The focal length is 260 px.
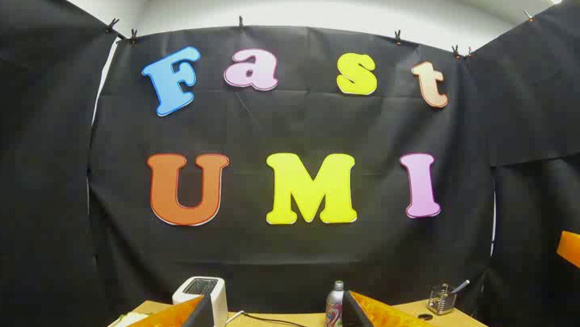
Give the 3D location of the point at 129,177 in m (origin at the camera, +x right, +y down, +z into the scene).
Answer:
(-0.630, 0.046, 0.869)

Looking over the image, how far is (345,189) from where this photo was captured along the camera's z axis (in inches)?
36.68

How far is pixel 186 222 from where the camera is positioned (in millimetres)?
866

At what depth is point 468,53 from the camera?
3.670 ft

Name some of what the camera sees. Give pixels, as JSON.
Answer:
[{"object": "small glass holder", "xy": [443, 297]}]

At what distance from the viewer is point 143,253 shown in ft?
2.687

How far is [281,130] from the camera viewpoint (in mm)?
953

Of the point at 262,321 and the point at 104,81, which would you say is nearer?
the point at 262,321

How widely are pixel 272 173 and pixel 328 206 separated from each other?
0.814ft

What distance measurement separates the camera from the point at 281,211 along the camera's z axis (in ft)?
2.955

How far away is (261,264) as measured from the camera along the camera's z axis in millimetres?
860

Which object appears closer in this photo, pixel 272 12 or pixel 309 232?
pixel 309 232

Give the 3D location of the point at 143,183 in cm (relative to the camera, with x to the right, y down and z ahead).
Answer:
(-56.5, 7.5, 87.2)

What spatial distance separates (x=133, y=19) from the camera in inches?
43.52

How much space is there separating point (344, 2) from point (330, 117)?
0.900m

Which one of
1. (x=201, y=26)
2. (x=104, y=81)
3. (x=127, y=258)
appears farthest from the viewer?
(x=201, y=26)

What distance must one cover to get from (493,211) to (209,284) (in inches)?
48.14

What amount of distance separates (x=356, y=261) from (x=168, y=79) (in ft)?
3.732
